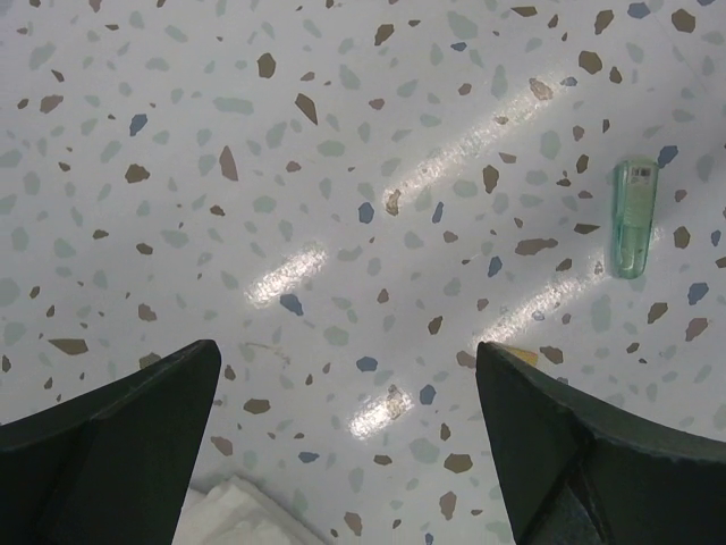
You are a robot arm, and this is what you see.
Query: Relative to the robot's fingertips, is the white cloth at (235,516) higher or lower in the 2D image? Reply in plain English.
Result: In the 2D image, the white cloth at (235,516) appears lower than the robot's fingertips.
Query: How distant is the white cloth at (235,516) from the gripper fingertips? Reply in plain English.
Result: approx 251 millimetres
